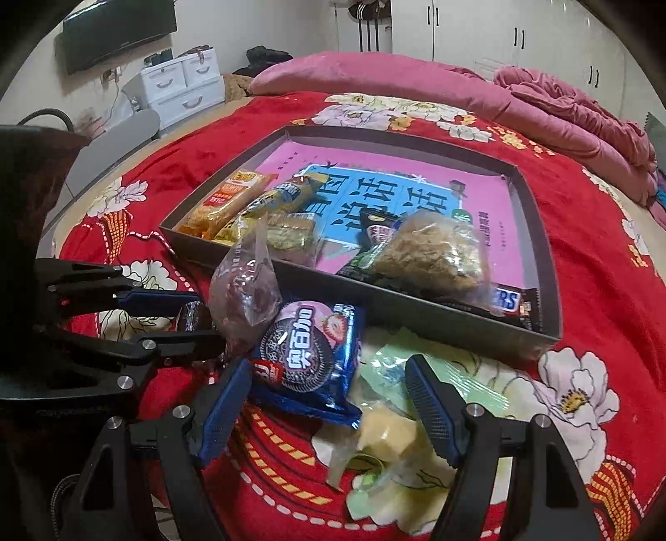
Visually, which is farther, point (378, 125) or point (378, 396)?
point (378, 125)

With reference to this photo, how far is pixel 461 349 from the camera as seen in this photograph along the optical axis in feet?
0.43

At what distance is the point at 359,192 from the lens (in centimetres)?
22.8

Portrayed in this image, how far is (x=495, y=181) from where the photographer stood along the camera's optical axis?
0.737 feet

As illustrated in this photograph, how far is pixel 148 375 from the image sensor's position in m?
0.09

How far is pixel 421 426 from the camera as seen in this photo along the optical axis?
0.10m

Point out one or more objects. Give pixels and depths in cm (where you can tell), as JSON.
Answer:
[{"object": "pale yellow wrapped sweet", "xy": [387, 428], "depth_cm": 9.5}, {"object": "pale green sachet", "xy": [441, 374]}]

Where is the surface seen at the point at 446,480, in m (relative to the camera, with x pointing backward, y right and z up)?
(-0.089, 0.056, -0.092)

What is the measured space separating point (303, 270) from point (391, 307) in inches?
2.01

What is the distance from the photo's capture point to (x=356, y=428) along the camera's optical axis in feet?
0.32

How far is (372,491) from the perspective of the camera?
0.09 meters

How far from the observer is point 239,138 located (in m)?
0.35

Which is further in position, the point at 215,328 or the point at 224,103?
the point at 224,103

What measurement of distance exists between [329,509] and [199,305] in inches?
5.36

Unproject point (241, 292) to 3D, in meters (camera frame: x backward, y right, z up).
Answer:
(-0.116, -0.042, -0.001)

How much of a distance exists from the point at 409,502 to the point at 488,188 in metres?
0.28

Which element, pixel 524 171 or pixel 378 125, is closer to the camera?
pixel 524 171

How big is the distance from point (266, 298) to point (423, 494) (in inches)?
4.93
